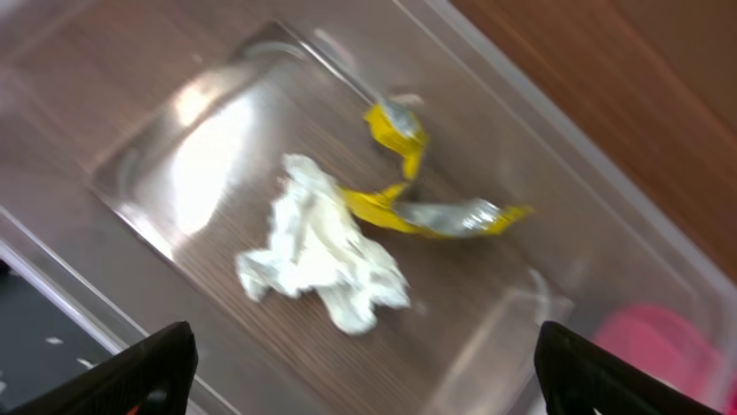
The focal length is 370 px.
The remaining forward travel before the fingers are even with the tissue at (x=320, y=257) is 0.093 m.
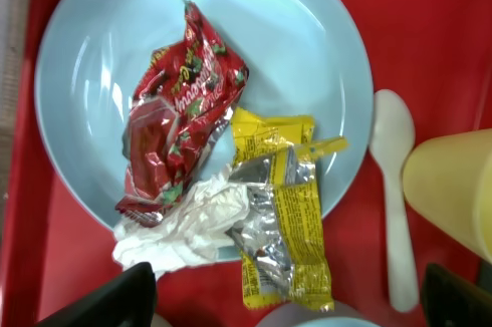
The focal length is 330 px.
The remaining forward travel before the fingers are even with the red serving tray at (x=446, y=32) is 0.172 m.
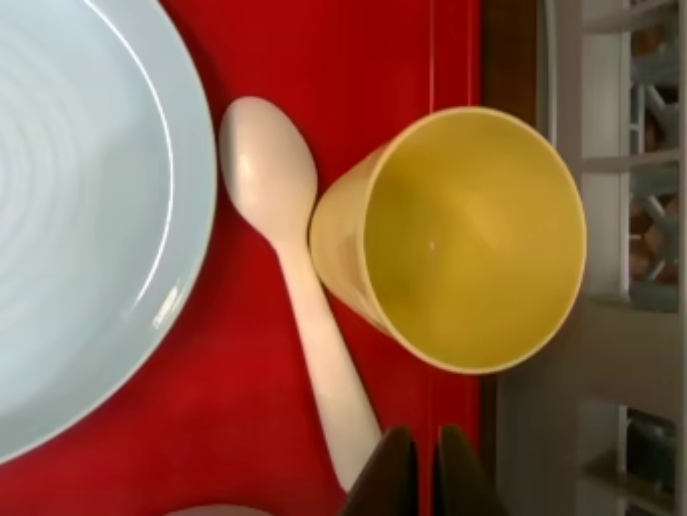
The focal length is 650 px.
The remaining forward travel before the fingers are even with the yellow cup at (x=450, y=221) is 0.159 m.
